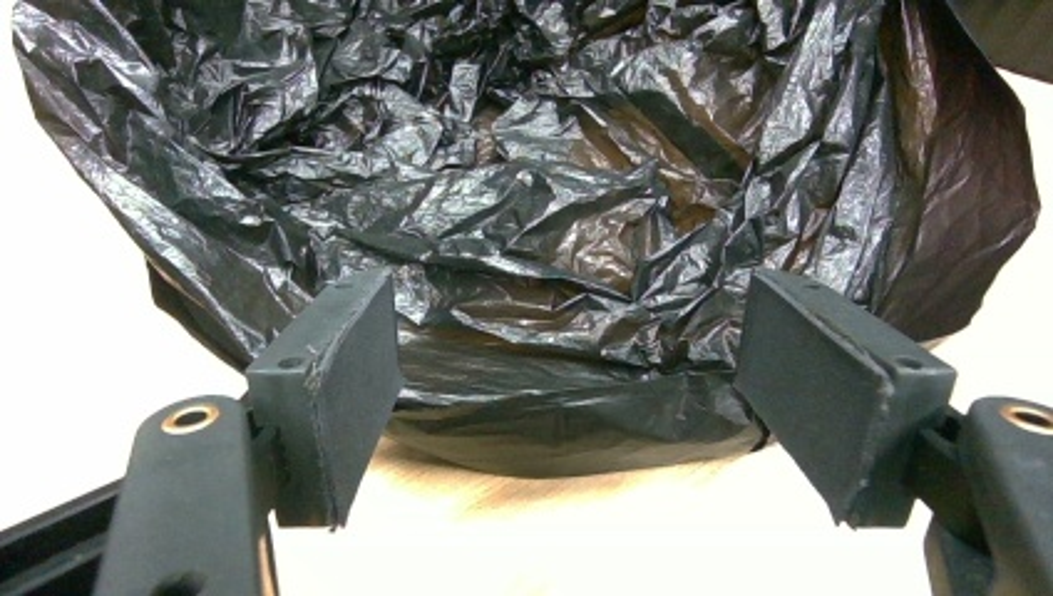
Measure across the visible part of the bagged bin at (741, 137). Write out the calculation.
Physical size ~ 20.1 cm
Opposite edges: (135, 238), (1021, 238)
Apparent size = 1021 - 135 = 886 px
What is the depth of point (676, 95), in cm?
15.5
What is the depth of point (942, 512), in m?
0.06
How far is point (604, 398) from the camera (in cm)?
11.0
